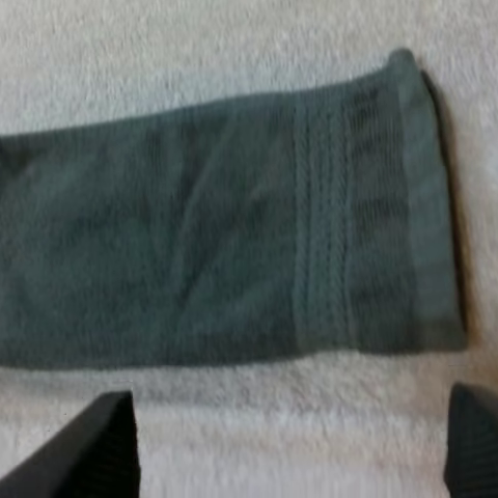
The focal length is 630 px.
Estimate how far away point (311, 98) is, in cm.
31.5
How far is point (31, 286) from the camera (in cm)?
36.5
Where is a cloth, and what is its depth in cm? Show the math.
Position in the image: (261, 227)
Edge pixels: (189, 108), (205, 364)
Size in pixels = sqrt((205 - 189)^2 + (364 - 108)^2) = 256 px
Real size ≈ 13.7 cm
Depth = focal length * real size / size in pixels = 630 * 13.7 / 256 = 33.7 cm
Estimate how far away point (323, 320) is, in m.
0.29
